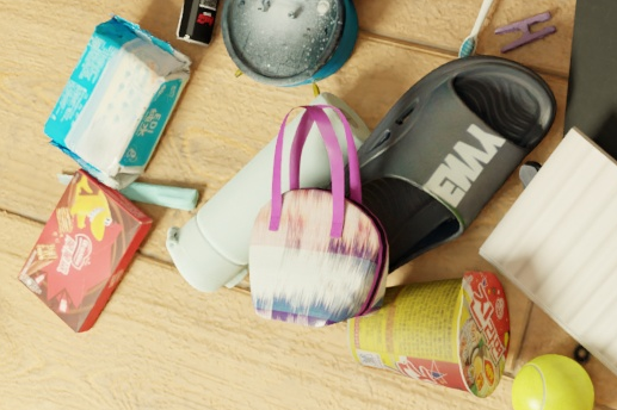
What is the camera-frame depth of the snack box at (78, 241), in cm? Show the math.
Edges: (119, 192), (50, 310)
True size across the line of sight ≈ 12.9 cm
Size in the image = √((119 − 50)² + (310 − 192)²) = 137 px
Focal length ≈ 1100 px
Distance from the camera = focal length × true size ÷ size in the image = 1100 × 12.9 ÷ 137 = 103.6 cm
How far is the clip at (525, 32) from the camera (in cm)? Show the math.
Edges: (494, 34), (552, 14)
True size across the line of sight ≈ 5.2 cm
Size in the image = √((552 − 494)² + (34 − 14)²) = 61 px
Distance from the camera = focal length × true size ÷ size in the image = 1100 × 5.2 ÷ 61 = 93.8 cm
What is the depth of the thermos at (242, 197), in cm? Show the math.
Edges: (181, 276), (358, 117)
True size across the line of sight ≈ 20.8 cm
Size in the image = √((358 − 181)² + (276 − 117)²) = 238 px
Distance from the camera = focal length × true size ÷ size in the image = 1100 × 20.8 ÷ 238 = 96.1 cm
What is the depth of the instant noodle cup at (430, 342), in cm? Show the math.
Edges: (348, 334), (510, 334)
True size across the line of sight ≈ 13.3 cm
Size in the image = 510 − 348 = 162 px
Distance from the camera = focal length × true size ÷ size in the image = 1100 × 13.3 ÷ 162 = 90.3 cm
